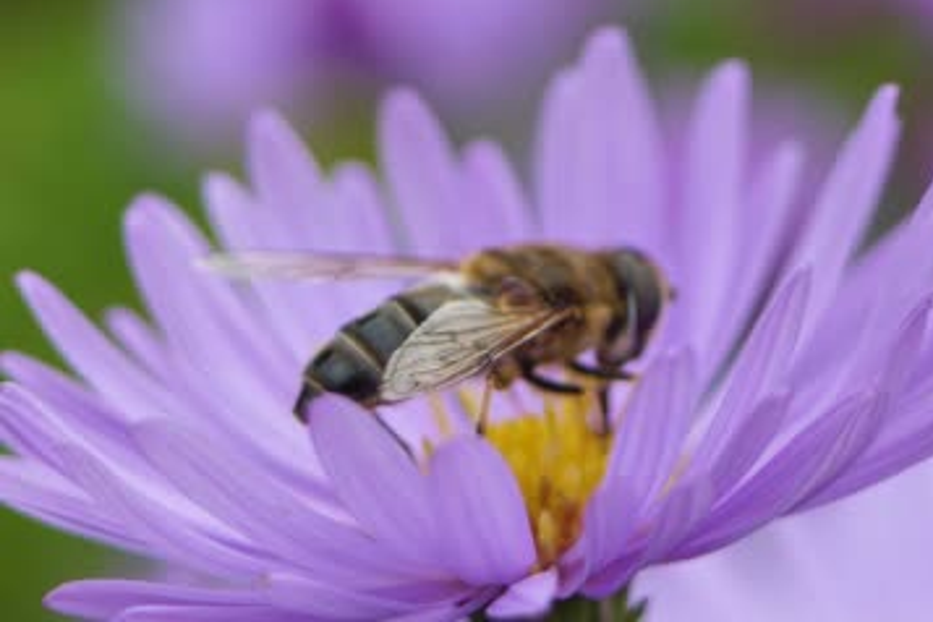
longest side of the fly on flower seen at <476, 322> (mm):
16
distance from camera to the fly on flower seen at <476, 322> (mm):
121
